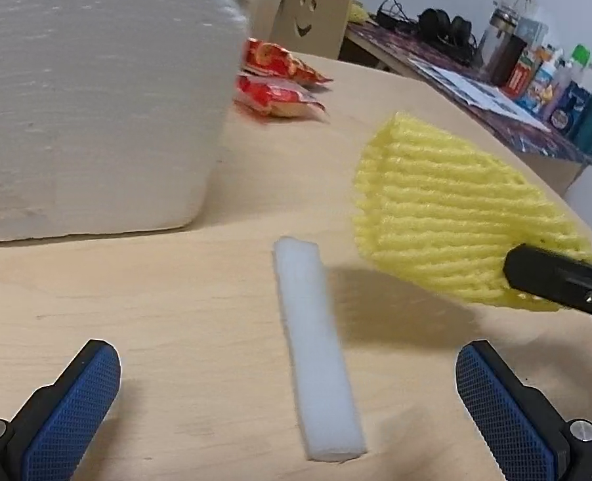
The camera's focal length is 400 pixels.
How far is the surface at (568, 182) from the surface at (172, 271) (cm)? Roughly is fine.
108 centimeters

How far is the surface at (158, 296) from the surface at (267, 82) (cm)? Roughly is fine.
21 centimeters

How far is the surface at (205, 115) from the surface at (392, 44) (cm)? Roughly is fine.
85 centimeters

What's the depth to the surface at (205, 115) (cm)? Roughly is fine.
15 centimeters

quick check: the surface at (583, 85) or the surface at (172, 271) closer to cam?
the surface at (172, 271)

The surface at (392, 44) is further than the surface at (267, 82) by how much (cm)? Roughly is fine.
55 centimeters

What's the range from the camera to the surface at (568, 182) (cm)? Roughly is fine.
90 centimeters

